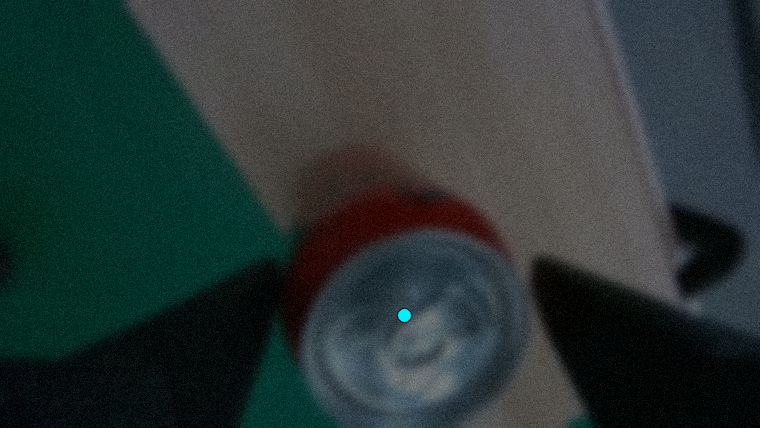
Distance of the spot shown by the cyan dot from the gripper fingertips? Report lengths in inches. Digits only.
0.8

